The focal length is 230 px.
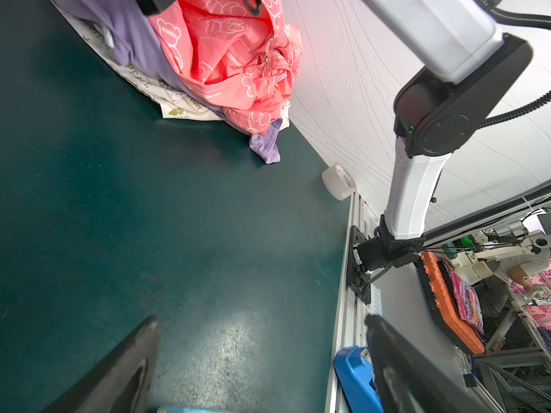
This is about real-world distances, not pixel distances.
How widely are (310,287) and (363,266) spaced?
202 millimetres

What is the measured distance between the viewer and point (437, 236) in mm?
869

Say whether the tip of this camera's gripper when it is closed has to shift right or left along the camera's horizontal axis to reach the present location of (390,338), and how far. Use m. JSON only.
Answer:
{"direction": "right", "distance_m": 0.045}

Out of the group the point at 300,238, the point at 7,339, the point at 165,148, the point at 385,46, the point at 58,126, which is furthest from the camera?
the point at 385,46

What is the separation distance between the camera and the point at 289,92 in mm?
477

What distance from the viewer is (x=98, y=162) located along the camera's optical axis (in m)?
0.247

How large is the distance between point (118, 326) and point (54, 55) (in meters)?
0.308

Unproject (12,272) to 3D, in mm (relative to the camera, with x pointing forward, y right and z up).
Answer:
(165, -198, -46)

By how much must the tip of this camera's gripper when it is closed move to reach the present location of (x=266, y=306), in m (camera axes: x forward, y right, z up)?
(0.230, -0.007, -0.082)

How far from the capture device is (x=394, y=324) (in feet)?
1.861

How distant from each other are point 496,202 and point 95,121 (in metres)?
1.046

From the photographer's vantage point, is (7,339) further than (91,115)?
No

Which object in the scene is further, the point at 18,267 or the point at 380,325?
the point at 18,267

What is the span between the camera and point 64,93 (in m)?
0.253

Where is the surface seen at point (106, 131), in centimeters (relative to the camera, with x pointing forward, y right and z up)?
(26.9, -20.6, 8.5)

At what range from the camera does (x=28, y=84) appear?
9.02 inches

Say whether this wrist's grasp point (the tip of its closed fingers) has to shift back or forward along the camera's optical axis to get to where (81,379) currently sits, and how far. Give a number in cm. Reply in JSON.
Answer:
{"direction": "back", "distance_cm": 3.3}

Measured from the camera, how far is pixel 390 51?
2.052 feet

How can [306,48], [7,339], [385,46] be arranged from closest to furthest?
[7,339] < [385,46] < [306,48]

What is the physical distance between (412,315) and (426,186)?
464mm

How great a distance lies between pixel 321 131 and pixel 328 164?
0.371 feet

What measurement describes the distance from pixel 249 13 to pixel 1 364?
0.447m

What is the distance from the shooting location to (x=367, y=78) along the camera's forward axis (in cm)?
66.7

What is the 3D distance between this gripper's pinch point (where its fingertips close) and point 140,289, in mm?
182

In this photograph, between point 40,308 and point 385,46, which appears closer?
point 40,308

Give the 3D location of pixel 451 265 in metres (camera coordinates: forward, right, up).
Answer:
(0.922, 0.669, -0.211)

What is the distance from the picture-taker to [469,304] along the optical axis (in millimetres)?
781
